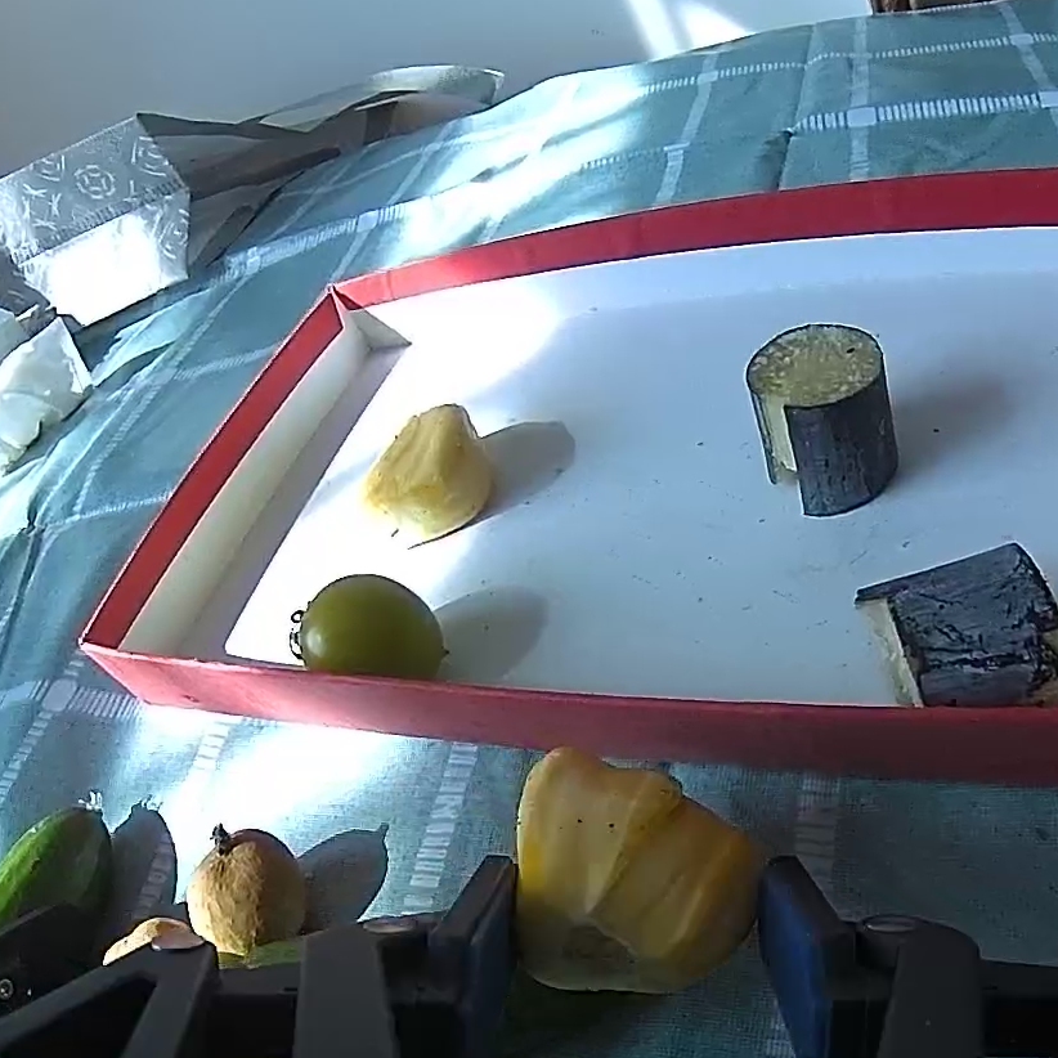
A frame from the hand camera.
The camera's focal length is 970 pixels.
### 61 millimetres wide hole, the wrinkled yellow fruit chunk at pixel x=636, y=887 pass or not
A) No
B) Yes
B

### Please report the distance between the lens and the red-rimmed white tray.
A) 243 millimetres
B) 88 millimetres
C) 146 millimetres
A

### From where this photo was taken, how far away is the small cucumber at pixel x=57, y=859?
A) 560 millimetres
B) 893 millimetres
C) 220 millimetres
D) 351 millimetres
C

